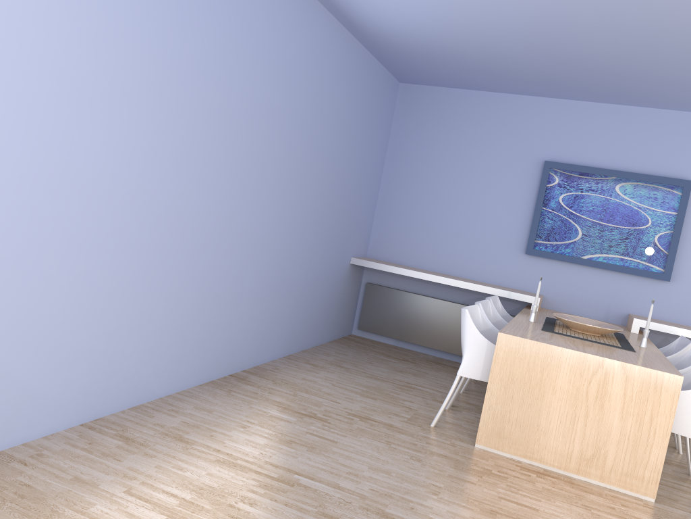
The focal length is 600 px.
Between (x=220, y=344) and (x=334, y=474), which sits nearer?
(x=334, y=474)

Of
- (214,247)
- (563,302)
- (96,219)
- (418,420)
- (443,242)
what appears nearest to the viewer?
(96,219)

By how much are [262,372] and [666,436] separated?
8.58ft

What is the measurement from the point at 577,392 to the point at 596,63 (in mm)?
2510

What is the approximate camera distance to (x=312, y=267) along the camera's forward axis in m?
5.10

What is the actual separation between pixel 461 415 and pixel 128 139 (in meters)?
2.86

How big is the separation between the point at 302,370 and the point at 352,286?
5.51 ft

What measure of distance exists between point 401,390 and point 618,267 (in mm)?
2401

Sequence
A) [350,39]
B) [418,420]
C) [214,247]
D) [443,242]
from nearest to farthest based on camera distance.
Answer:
1. [214,247]
2. [418,420]
3. [350,39]
4. [443,242]

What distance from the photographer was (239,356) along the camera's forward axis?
4.24 meters

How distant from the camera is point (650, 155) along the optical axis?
17.7ft

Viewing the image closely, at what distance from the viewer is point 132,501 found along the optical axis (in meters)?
2.32

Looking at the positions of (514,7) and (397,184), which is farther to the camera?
(397,184)

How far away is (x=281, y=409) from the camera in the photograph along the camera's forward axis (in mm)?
3655

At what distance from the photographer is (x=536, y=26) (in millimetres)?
3971

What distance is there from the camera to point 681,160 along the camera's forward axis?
531 cm

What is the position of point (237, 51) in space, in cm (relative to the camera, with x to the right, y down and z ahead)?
(-63, -121, 349)

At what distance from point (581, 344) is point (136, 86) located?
2935 mm

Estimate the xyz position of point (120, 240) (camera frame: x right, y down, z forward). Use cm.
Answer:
(-110, -9, 291)

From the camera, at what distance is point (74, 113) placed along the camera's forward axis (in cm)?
251

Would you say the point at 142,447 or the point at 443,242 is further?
the point at 443,242

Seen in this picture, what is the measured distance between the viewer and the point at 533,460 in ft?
11.6

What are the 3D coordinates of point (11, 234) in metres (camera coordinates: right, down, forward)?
(-1.31, -0.10, 2.35)
